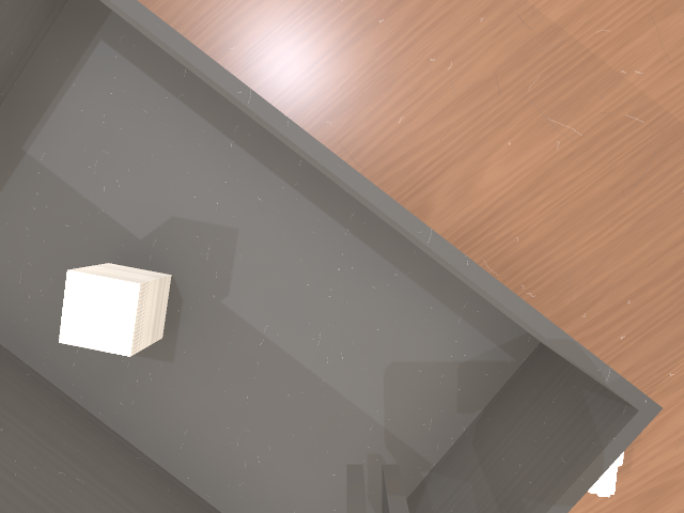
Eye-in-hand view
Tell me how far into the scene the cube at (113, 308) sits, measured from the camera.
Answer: 17.7 centimeters
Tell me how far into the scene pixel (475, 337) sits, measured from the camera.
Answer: 20.1 centimeters
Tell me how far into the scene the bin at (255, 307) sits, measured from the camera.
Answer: 20.6 centimeters
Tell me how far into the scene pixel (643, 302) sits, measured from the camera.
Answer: 19.9 centimeters
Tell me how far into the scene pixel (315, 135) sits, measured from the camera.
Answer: 20.0 centimeters
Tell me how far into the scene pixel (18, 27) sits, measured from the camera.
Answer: 18.7 centimeters
